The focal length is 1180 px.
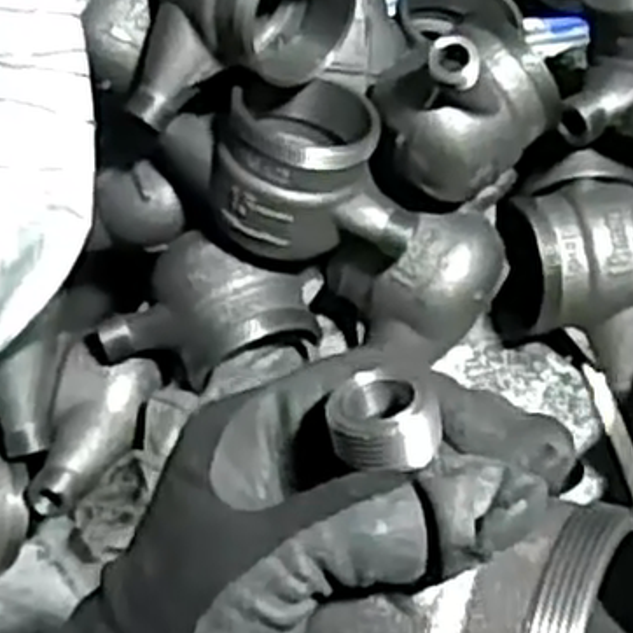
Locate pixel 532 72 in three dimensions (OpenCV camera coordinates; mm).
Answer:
(112, -127, 606)

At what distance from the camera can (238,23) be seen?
560 mm

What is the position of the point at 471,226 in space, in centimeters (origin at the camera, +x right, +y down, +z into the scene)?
(8.6, -5.0, 65.2)

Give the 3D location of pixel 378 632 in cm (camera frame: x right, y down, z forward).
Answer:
(1.4, 7.1, 27.2)

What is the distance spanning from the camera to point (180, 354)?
0.661 meters

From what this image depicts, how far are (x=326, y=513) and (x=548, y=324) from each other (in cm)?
41.8

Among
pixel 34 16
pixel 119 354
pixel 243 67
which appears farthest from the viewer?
pixel 119 354

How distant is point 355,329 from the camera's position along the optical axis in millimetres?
682

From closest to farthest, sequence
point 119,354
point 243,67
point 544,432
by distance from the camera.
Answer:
point 544,432 → point 243,67 → point 119,354

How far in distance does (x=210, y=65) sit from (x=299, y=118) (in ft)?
0.191

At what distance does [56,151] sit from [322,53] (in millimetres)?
162

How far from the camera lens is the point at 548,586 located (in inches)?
10.41

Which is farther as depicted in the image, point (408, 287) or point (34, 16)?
point (408, 287)

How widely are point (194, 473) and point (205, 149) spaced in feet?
1.206

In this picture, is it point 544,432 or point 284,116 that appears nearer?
point 544,432

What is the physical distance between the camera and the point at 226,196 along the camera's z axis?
604mm

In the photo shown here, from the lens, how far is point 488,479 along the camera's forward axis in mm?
254

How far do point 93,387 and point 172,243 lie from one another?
9.6cm

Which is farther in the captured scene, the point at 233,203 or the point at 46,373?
the point at 46,373

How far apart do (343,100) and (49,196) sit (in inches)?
7.06

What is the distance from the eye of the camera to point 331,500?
0.257 m

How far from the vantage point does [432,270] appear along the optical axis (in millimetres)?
636

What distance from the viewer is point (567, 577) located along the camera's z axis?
26.4cm
